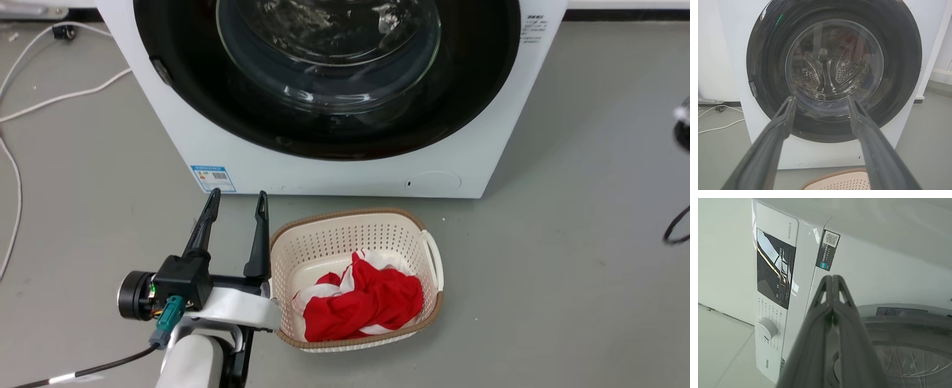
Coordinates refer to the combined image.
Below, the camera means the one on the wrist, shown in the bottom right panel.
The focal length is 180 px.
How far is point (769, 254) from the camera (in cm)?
33.7
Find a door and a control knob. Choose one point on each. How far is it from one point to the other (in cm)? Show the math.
Door: pixel (925, 367), depth ≈ 43.1 cm
Control knob: pixel (767, 328), depth ≈ 42.9 cm
Offset across the image ≈ 39.8 cm
Depth offset = 43.1 - 42.9 = 0.2 cm
Distance = sqrt(offset across the image^2 + depth offset^2) = sqrt(39.8^2 + 0.2^2) = 39.8 cm
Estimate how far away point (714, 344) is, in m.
1.482
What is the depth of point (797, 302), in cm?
36.3
